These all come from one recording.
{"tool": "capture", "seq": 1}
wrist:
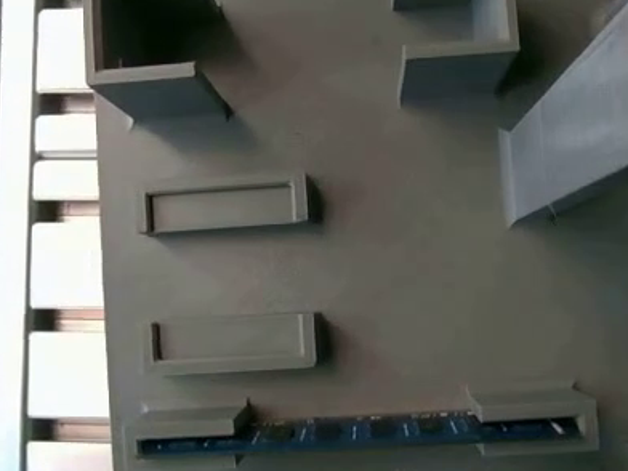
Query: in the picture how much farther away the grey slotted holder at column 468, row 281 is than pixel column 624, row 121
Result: 93 millimetres
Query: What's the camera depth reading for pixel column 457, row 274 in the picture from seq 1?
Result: 212 millimetres
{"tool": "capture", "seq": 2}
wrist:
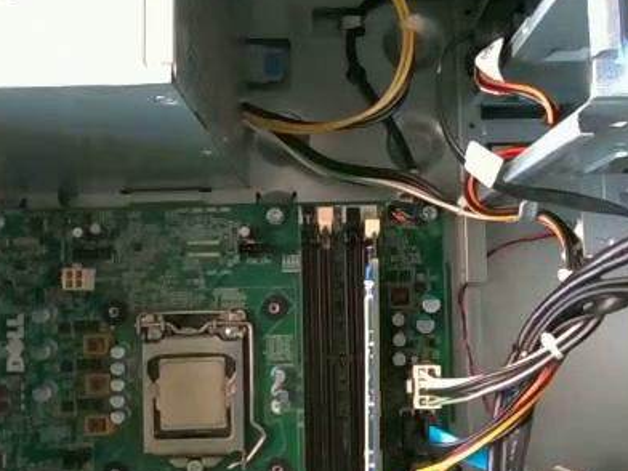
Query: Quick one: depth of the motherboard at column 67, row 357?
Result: 297 millimetres
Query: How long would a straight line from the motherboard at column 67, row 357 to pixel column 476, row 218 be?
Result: 200 millimetres
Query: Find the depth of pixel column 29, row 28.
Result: 166 millimetres
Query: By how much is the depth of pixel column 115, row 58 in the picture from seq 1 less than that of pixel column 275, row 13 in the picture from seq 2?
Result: 127 millimetres
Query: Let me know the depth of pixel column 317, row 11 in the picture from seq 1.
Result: 224 millimetres
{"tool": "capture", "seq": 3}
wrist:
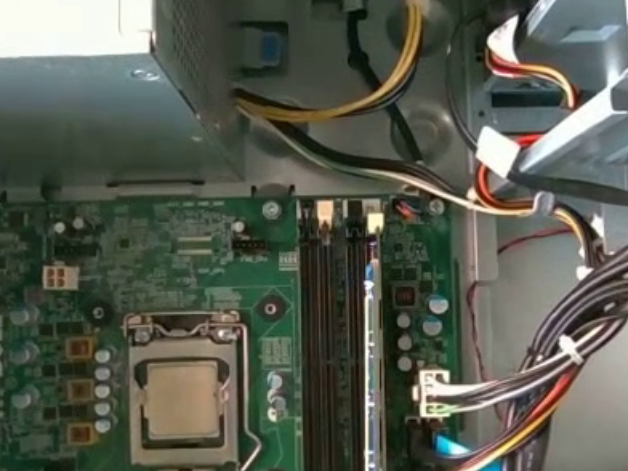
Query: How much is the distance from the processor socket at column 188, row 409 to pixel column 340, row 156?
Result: 127 millimetres
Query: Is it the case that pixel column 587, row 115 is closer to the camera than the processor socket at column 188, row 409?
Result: Yes
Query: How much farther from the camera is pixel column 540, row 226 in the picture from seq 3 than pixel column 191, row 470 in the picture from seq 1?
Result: 78 millimetres
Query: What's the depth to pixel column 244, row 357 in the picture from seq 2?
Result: 294 millimetres
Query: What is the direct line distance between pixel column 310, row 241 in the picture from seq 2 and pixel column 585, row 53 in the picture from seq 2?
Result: 139 millimetres
